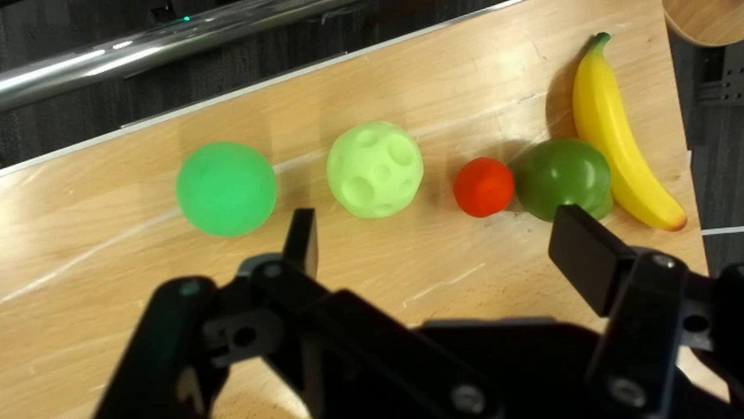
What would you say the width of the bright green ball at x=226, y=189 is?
Around 5.8 cm.

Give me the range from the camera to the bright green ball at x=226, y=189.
Around 24.4 cm.

